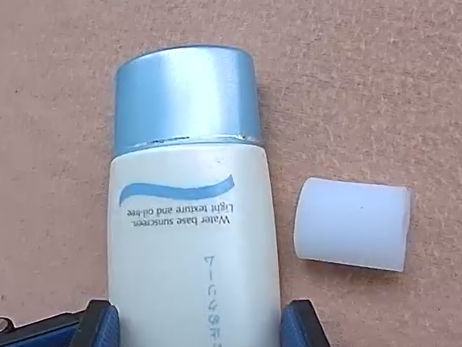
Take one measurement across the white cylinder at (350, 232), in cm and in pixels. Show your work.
Real size ≈ 2.1 cm
Edge pixels: (347, 265), (357, 181)
Apparent size = sqrt((357 - 347)^2 + (265 - 181)^2) = 85 px
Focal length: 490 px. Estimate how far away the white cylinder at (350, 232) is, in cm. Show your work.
Depth = focal length * real size / apparent size = 490 * 2.1 / 85 = 12.1 cm
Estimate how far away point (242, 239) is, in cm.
12.0
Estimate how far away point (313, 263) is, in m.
0.132
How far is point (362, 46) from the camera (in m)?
0.133
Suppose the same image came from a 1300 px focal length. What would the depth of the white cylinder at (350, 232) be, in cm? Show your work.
Depth = focal length * real size / apparent size = 1300 * 2.1 / 85 = 32.1 cm
